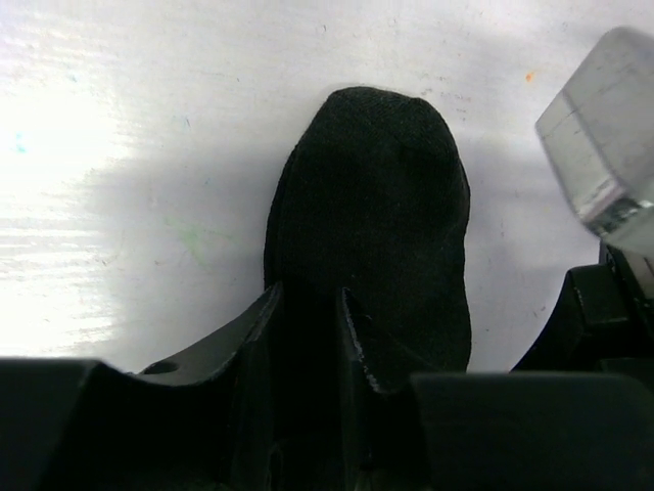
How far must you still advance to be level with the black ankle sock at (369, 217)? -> about 3.2 cm
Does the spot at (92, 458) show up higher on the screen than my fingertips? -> no
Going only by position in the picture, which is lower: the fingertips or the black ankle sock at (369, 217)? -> the fingertips
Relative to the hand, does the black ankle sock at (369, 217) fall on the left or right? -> right
